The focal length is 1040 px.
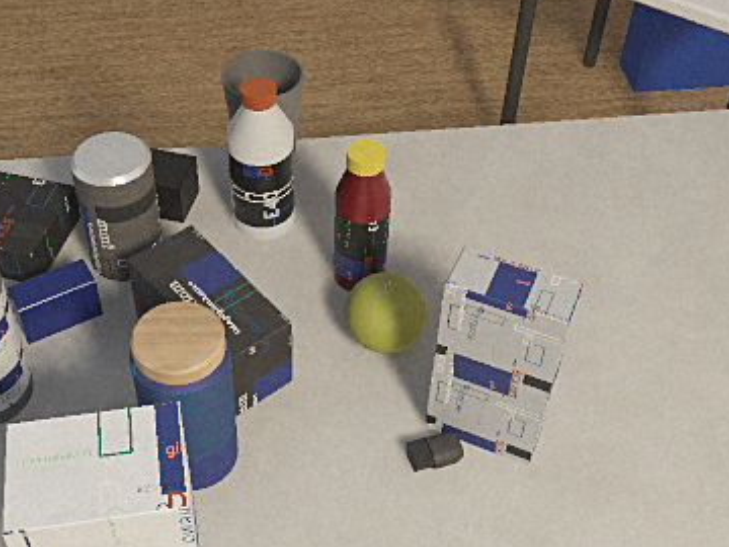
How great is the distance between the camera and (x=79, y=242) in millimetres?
933

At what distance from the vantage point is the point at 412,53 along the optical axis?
229.3 centimetres

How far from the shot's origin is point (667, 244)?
3.155 feet

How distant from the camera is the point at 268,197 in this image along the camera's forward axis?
2.976 ft

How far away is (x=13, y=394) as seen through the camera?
2.580 feet

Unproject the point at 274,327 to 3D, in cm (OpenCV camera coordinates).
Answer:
(-6.8, 4.0, 78.0)

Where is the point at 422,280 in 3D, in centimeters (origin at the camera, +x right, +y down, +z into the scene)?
(5.0, 0.6, 91.9)

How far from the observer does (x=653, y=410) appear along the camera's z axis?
0.836 meters

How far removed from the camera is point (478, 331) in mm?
712

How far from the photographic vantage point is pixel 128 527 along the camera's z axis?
562 mm
